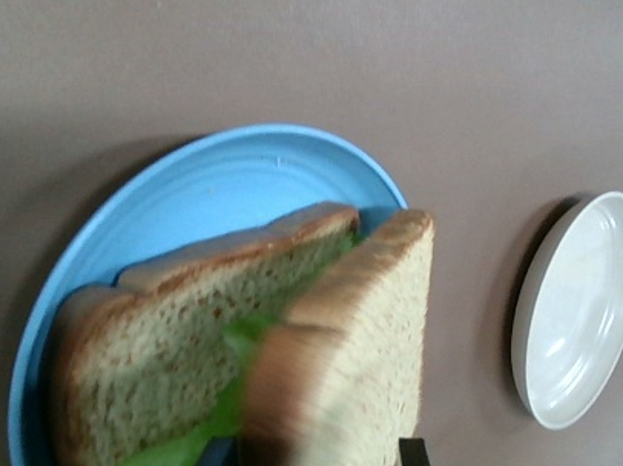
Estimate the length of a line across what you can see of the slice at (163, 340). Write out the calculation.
Real span ≈ 15.2 cm
Opposite edges: (49, 417), (356, 212)
Apparent span = √((356 − 49)² + (417 − 212)²) = 369 px
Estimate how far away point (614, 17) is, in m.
0.459
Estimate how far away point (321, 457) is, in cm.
17.1
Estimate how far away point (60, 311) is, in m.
0.203
